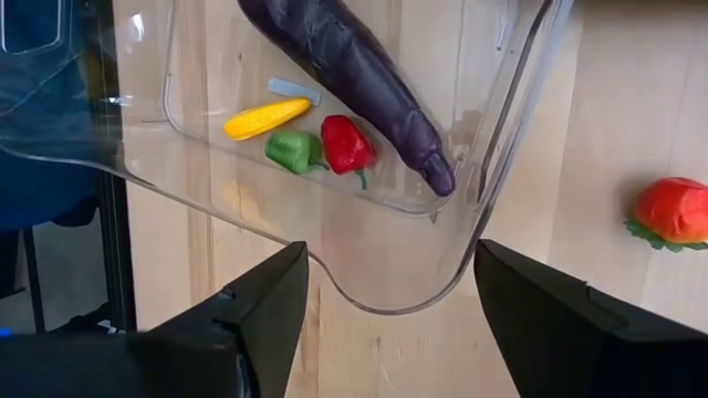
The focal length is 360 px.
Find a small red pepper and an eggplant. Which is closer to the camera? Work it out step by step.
Small red pepper: pixel (350, 150), depth ~ 21.6 cm
Eggplant: pixel (313, 28), depth ~ 19.1 cm
Depths: 19.1 < 21.6
Closer: eggplant
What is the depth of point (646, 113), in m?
0.18
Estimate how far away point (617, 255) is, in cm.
19.7
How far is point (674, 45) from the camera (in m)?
0.17
